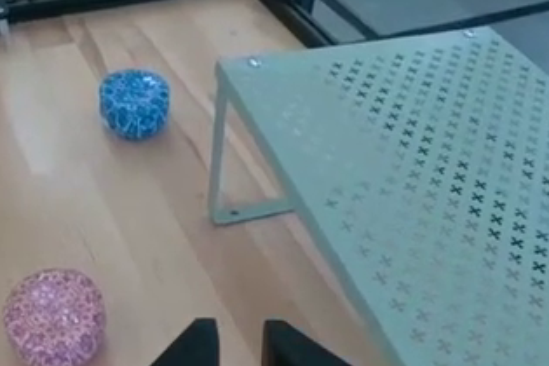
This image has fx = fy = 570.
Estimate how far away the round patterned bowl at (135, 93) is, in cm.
52.9
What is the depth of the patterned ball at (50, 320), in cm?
34.4
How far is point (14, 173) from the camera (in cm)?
47.7
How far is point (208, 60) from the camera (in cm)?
60.5
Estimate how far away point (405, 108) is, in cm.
34.3
